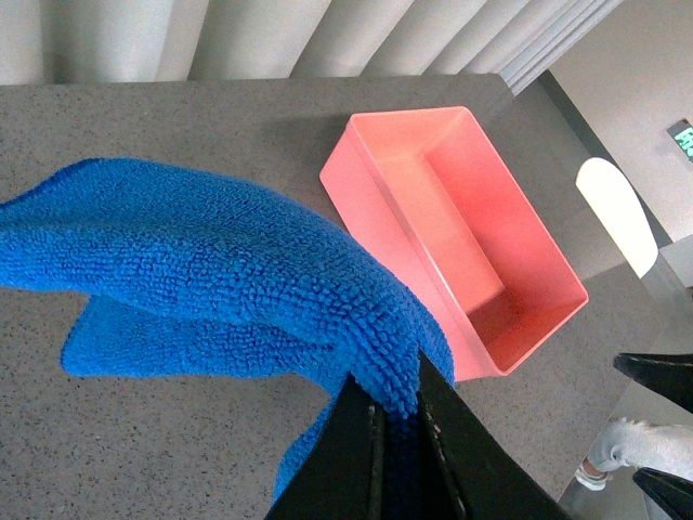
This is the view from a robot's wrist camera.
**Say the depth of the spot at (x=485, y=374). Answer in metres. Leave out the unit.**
0.433

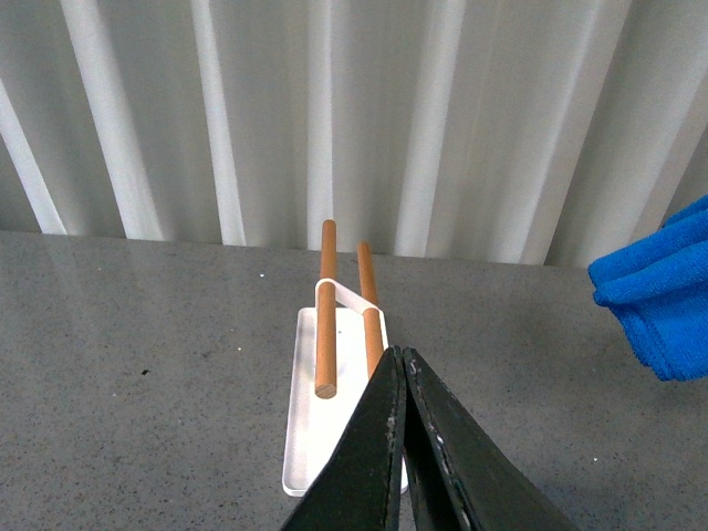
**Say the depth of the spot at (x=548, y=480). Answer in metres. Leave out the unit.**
0.386

